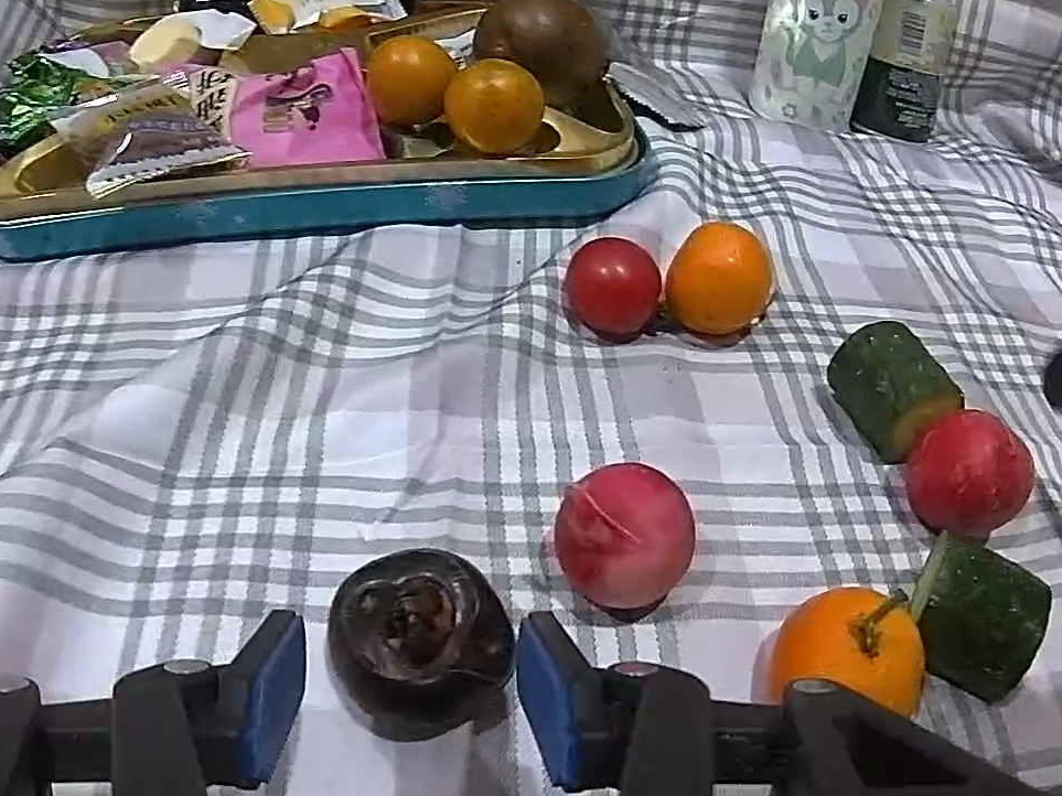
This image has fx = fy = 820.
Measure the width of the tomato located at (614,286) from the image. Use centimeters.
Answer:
3.5 cm.
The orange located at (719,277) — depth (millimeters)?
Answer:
267 mm.
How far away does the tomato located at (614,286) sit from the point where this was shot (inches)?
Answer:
10.7 in.
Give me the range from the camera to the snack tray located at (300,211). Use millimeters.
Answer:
316 mm.
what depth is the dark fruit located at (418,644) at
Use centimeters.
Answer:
18.3 cm.
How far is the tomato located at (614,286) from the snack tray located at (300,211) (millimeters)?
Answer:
128 mm.
